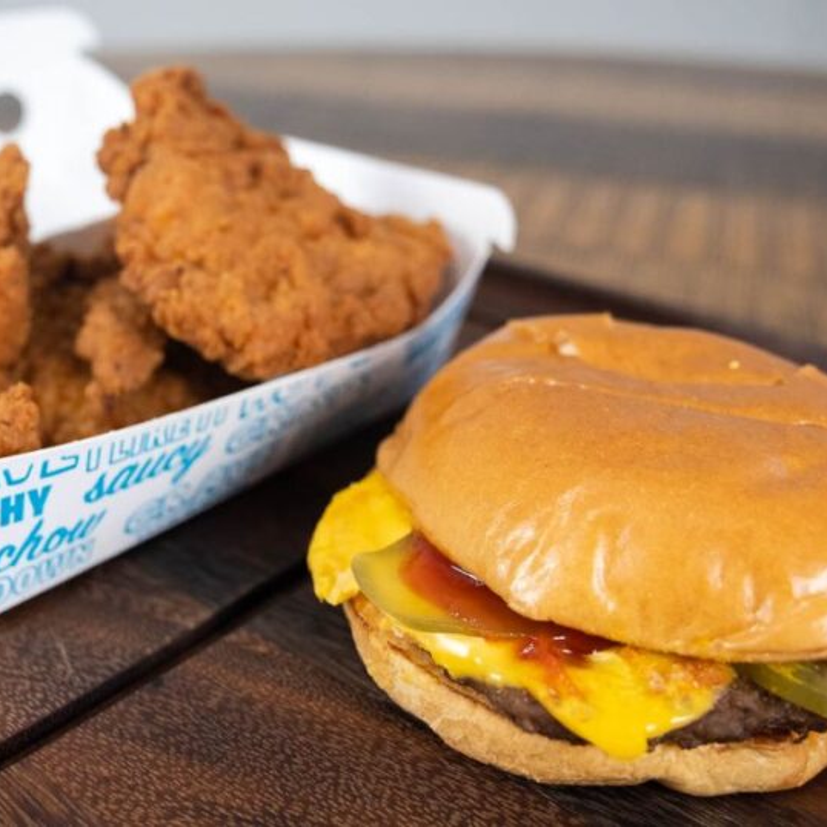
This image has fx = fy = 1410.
(1) What's the depth to the fried chicken strip at 251,242?
Solution: 32.2 cm.
(2) Measured side to side, is the fried chicken strip at 251,242 larger than 4.4 cm? Return a boolean.
Solution: True
(3) How far is the burger top bun at 684,495 from where the picture was taken?
Solution: 25.3 cm.
